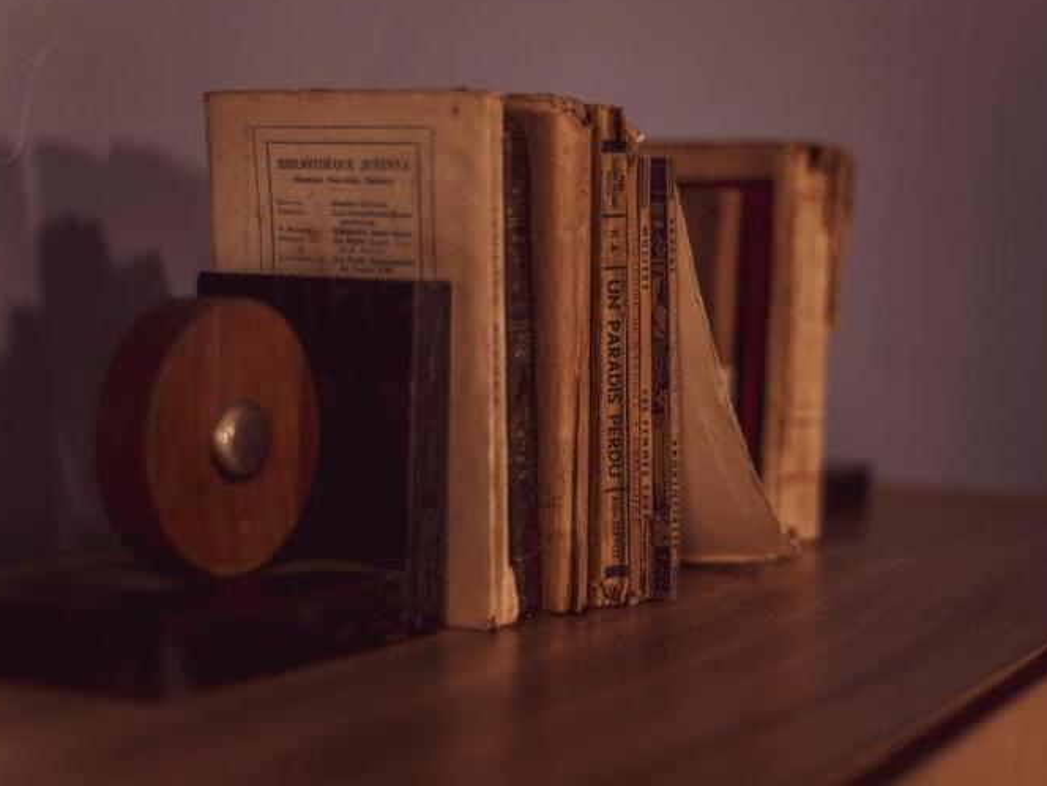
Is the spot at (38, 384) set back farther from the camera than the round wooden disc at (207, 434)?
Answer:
Yes
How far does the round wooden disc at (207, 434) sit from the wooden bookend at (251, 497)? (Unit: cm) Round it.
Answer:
I'd say 3 centimetres.
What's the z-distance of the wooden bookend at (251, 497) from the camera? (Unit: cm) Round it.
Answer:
95 centimetres from the camera.
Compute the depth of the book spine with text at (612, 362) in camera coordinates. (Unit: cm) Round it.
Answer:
104 centimetres or so.
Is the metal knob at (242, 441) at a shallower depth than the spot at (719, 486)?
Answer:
Yes
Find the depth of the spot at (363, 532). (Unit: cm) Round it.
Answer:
98 centimetres, roughly.
